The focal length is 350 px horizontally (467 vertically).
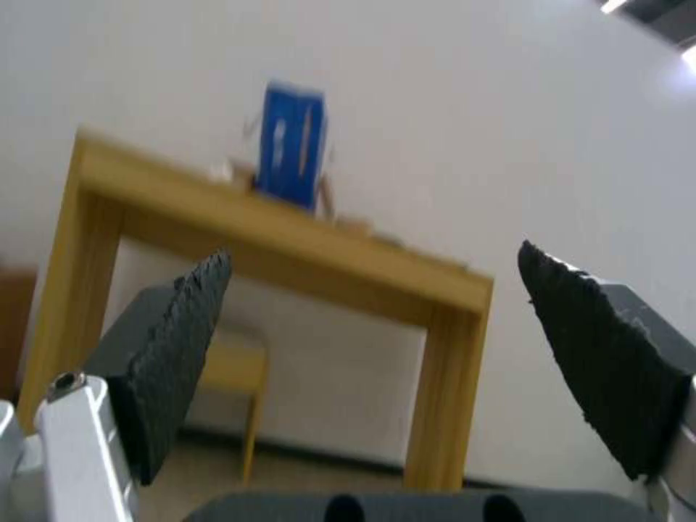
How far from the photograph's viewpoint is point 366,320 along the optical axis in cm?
162.3

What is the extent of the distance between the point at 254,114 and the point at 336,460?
119.1 centimetres

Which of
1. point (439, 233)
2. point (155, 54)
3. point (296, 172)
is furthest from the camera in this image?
point (439, 233)

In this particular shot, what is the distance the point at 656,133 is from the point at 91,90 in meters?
2.824

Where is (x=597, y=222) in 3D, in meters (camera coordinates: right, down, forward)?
(1.350, -0.166, 1.918)

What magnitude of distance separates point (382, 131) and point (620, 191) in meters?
1.401

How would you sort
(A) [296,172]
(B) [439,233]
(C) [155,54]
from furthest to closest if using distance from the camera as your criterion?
(B) [439,233] > (C) [155,54] > (A) [296,172]

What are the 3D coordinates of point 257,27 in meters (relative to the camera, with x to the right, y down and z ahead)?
(-0.403, -0.762, 1.504)

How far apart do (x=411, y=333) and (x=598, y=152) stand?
4.262 ft

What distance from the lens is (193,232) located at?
4.411 feet

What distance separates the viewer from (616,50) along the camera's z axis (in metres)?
1.937

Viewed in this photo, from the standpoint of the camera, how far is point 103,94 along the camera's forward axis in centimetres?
136.0

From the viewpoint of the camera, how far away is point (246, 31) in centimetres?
149.3

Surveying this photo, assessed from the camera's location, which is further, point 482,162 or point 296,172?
point 482,162

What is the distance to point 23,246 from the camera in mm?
1292

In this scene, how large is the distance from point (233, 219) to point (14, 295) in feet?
2.212

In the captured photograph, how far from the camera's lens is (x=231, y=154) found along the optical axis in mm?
1478

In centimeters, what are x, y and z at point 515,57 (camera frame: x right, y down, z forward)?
(84.6, -79.2, 179.7)

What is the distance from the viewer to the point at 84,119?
4.411 ft

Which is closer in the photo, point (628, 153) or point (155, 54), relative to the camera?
point (155, 54)

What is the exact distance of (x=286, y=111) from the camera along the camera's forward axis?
3.804 ft

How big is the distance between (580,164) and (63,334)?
2.315 metres
